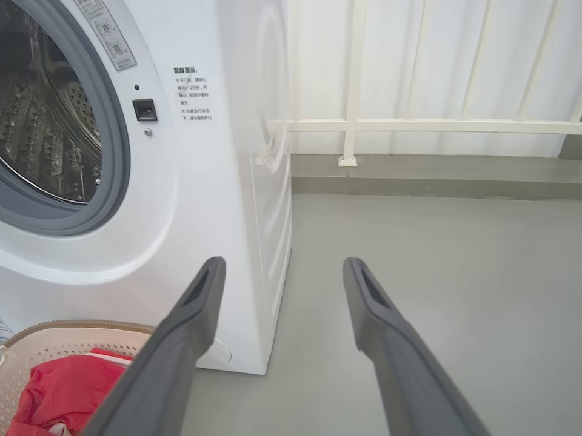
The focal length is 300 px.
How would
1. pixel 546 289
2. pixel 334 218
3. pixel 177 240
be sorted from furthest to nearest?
pixel 334 218 > pixel 546 289 > pixel 177 240

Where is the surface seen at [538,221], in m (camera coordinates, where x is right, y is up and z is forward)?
(0.729, -0.010, 0.899)

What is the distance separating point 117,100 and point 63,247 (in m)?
0.260

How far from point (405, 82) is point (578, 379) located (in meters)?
0.918

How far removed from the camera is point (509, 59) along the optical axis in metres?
0.975

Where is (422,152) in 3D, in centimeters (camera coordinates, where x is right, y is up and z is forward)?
(52.0, 25.8, 120.2)

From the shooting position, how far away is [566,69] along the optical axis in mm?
990

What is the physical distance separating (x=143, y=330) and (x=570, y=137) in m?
1.552

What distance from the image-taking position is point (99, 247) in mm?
406

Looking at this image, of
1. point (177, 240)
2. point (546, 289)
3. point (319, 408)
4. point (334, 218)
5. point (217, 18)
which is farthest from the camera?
point (334, 218)

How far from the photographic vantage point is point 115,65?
0.897 feet

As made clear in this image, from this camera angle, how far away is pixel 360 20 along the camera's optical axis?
0.862 meters

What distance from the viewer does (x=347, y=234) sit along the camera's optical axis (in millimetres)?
871

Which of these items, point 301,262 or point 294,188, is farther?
point 294,188

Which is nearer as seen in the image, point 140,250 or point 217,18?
point 217,18

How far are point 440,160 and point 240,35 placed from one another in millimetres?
1077

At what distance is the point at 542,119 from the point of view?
107.5 centimetres

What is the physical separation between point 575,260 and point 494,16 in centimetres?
75.1

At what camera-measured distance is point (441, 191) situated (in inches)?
41.85

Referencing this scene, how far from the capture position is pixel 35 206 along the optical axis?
419mm

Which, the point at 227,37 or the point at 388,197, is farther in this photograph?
the point at 388,197

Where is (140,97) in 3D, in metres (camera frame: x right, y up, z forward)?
(-0.151, 0.121, 0.287)

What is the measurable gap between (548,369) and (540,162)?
2.997 feet
